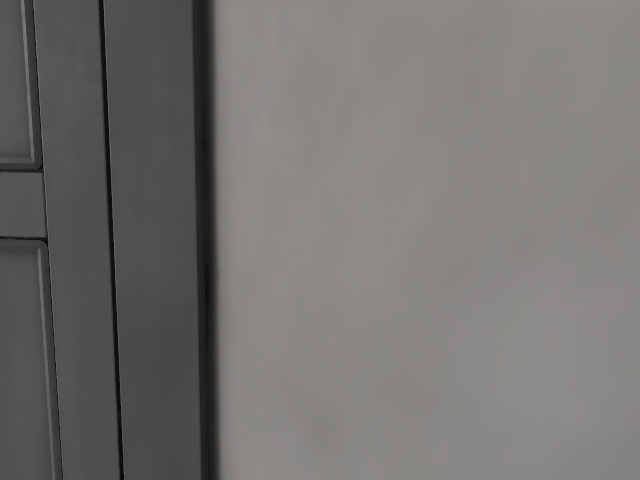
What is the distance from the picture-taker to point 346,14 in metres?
0.271

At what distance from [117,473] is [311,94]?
0.406 meters

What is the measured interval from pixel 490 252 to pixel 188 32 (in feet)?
1.038

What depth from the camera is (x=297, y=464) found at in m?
0.344

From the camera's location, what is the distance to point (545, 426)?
19.9 centimetres

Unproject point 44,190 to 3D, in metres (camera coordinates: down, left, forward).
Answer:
(-0.045, 0.252, 0.414)

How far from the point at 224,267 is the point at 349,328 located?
0.161 meters

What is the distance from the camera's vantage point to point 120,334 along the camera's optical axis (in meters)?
0.426

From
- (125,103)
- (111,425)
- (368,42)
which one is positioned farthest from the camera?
(111,425)

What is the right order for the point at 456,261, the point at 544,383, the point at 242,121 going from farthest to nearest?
1. the point at 242,121
2. the point at 456,261
3. the point at 544,383

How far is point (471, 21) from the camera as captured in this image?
21.1 cm

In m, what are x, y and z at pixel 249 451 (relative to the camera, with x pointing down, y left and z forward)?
(0.186, 0.062, 0.398)

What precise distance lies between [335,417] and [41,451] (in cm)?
34.3

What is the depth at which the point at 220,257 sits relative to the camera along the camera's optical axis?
1.351 feet

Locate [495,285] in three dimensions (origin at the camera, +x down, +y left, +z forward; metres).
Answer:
(0.021, -0.082, 0.212)

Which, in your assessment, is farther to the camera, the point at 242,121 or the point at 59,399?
the point at 59,399

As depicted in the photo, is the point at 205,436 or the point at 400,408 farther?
the point at 205,436

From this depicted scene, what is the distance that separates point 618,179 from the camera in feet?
0.562

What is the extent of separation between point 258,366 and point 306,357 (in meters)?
0.068

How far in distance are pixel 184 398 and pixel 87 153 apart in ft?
0.796

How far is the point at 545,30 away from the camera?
0.613ft

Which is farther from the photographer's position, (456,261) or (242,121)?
(242,121)

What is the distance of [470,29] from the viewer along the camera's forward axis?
212 mm
